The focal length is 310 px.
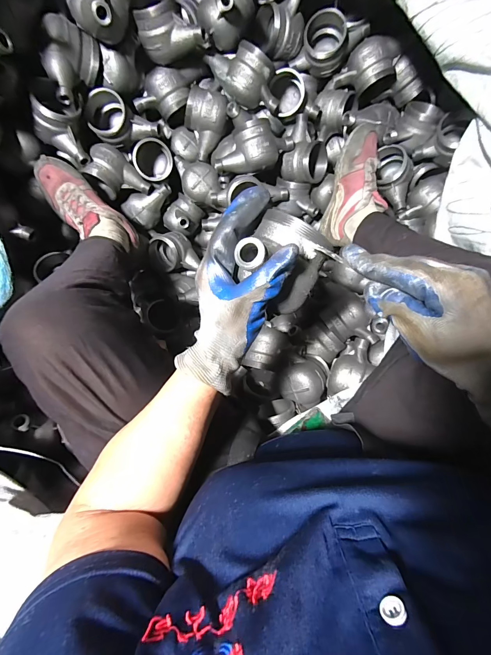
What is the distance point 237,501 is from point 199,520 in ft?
0.105

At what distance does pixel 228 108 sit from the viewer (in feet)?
1.964

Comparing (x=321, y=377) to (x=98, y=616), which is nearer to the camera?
(x=98, y=616)

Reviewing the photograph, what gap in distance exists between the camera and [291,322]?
647 mm

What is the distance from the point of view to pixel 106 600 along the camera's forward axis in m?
0.169

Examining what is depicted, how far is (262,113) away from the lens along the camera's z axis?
0.620 m

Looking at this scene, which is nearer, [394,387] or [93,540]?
[93,540]

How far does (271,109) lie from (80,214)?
16.26 inches

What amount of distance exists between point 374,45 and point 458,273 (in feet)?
2.035

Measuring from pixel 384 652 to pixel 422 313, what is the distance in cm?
19.2

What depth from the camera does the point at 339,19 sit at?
22.14 inches

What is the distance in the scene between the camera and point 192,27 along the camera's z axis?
513mm

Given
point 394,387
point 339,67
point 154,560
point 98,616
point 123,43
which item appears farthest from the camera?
point 339,67

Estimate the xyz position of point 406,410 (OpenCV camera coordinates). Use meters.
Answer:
(0.205, 0.106, 0.392)

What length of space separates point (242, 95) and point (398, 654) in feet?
2.363

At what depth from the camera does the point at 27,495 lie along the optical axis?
368mm

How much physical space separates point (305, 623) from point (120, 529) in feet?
0.505

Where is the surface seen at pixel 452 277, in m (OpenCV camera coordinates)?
(0.142, -0.034, 0.212)

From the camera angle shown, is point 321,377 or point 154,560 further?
point 321,377

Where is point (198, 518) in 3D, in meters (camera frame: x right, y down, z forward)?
(-0.034, 0.136, 0.220)

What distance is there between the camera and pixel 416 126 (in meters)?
0.613

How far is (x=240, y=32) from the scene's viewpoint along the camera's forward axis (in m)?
0.534

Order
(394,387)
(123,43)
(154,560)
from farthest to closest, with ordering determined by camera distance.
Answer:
(123,43)
(394,387)
(154,560)
